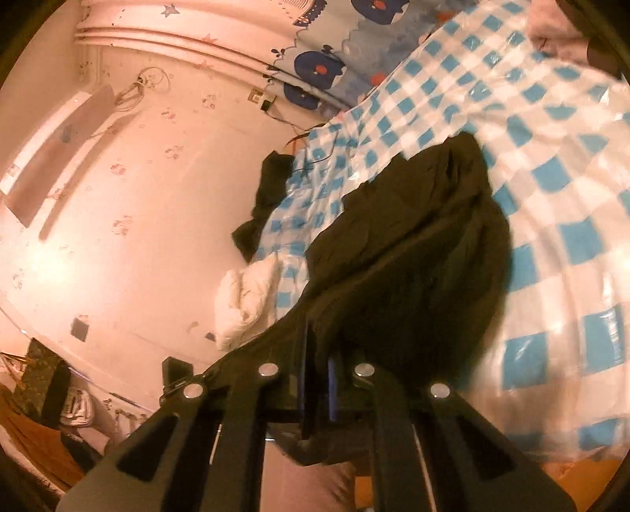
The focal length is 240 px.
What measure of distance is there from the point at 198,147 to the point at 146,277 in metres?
0.792

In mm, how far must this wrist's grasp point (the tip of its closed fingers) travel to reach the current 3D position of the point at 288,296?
691

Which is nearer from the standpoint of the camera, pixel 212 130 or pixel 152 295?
pixel 152 295

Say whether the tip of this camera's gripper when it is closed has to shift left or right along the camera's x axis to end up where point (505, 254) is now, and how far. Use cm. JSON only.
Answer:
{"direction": "right", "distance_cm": 23.8}

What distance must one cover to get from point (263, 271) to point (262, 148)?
96.5 cm

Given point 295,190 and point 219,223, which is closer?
point 295,190

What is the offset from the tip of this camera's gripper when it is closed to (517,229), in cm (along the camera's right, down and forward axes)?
(27.7, -8.5, 11.7)

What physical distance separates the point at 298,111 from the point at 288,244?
827 millimetres

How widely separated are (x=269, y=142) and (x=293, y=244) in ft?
2.989

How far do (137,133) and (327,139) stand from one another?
3.697 feet

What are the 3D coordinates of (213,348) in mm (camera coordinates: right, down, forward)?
(-448, 368, 959)

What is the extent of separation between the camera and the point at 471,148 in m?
0.334

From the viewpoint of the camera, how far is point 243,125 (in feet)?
4.269

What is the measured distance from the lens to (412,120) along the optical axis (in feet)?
1.971

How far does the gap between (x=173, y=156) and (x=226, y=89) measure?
0.494 meters

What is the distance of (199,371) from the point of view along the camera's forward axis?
35.32 inches

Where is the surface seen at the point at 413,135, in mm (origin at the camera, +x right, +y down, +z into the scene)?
(280, -371, 584)

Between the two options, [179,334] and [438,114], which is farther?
[179,334]

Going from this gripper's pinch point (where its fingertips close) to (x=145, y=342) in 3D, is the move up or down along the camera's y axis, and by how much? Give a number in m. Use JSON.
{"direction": "down", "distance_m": 0.297}

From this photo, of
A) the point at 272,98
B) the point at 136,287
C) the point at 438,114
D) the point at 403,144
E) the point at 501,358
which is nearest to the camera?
the point at 501,358

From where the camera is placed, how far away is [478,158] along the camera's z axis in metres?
0.317

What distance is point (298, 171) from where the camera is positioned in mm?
939

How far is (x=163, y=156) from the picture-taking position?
1.052 meters

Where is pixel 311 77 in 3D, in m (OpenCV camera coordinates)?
(-0.020, -0.842, 0.858)

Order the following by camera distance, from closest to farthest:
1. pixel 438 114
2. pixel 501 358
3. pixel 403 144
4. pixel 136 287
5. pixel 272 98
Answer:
pixel 501 358 → pixel 438 114 → pixel 403 144 → pixel 136 287 → pixel 272 98

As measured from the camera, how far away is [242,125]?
1.301 m

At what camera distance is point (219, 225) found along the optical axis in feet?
3.711
